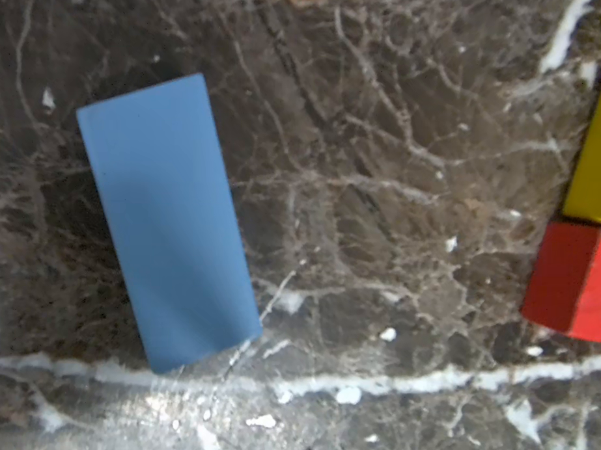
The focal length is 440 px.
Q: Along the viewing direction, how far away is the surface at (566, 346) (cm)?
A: The distance between the lens and the surface at (566, 346) is 17.7 centimetres.
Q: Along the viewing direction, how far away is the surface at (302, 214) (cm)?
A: The distance between the lens and the surface at (302, 214) is 12.6 centimetres.
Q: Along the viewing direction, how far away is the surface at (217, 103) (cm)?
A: The distance between the lens and the surface at (217, 103) is 11.1 centimetres.
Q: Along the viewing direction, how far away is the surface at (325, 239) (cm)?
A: The distance between the lens and the surface at (325, 239) is 13.1 centimetres.
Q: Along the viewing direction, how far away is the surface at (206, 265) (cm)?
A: The distance between the lens and the surface at (206, 265) is 10.1 centimetres.
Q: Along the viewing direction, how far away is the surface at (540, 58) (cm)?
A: The distance between the lens and the surface at (540, 58) is 15.3 centimetres.
